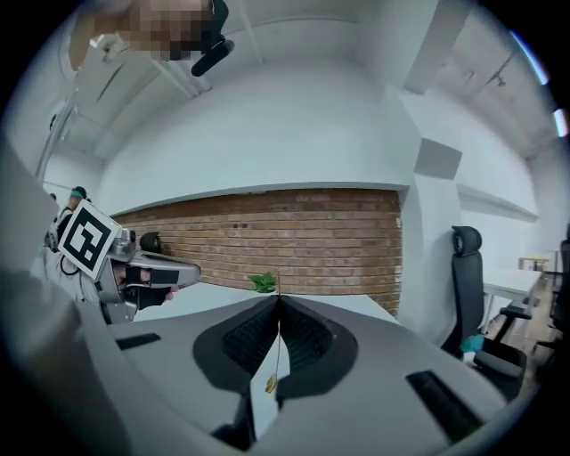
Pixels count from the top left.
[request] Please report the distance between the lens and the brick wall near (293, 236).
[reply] From the viewpoint of this photo, the brick wall near (293, 236) is 84.1cm away.
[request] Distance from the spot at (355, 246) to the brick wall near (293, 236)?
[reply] The spot at (355, 246) lies at a distance from the brick wall near (293, 236) of about 39.3cm.
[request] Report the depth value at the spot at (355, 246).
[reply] In camera coordinates, the spot at (355, 246) has a depth of 76.9cm.
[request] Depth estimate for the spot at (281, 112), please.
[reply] From where the picture was taken, the spot at (281, 112) is about 79.3cm away.
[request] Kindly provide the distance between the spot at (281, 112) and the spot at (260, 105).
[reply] The actual distance between the spot at (281, 112) and the spot at (260, 105) is close to 22.1cm.
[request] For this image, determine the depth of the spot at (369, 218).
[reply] Measured from the camera, the spot at (369, 218) is 77.1cm away.
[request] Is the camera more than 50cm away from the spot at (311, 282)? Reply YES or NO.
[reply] YES
